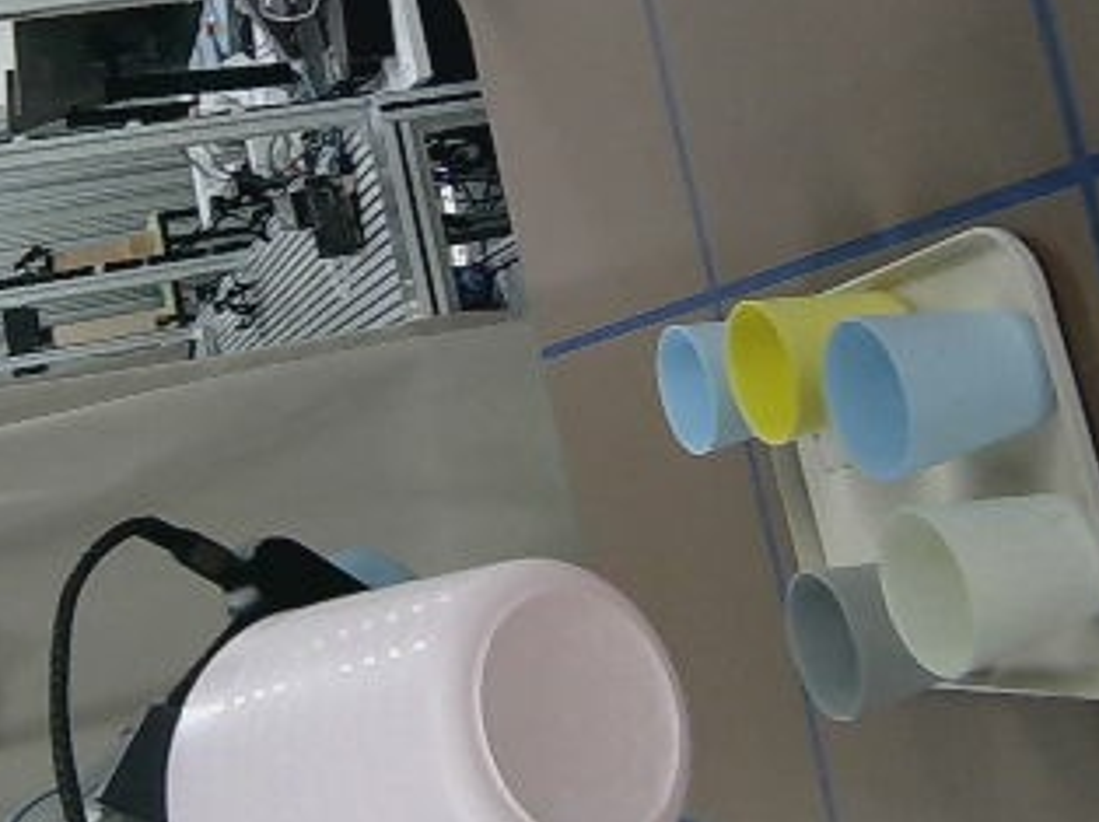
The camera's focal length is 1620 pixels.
real length of the blue cup at column 932, row 386 (inches): 4
the blue cup at column 932, row 386 width estimate (inches): 3
depth at the blue cup at column 932, row 386 (inches): 30
